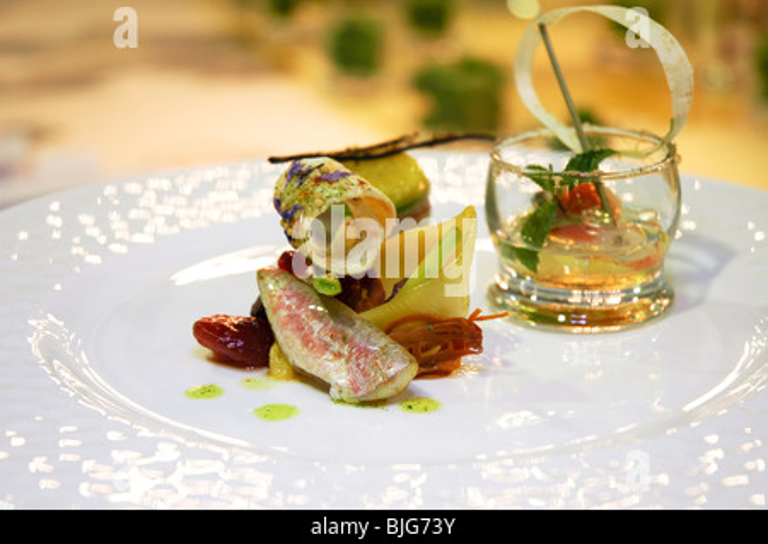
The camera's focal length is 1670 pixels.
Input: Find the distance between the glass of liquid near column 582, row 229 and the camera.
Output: About 20.6 inches
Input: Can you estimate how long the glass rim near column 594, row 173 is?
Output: About 2.3 inches
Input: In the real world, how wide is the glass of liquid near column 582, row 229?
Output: About 2.5 inches
